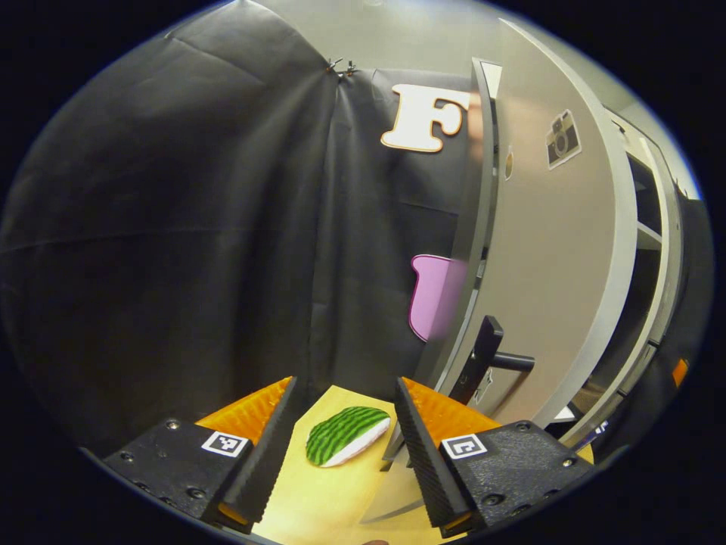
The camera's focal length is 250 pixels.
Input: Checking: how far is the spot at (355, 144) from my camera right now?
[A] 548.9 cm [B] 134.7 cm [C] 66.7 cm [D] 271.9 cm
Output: C
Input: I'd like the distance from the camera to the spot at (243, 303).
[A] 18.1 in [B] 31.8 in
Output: A
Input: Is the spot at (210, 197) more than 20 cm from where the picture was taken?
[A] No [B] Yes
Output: B
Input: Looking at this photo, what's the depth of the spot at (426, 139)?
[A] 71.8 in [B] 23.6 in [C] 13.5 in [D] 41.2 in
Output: B
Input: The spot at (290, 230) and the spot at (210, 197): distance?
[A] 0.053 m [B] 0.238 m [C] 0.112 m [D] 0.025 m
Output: B
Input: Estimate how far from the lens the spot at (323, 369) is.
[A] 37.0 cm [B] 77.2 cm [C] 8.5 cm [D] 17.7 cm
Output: B
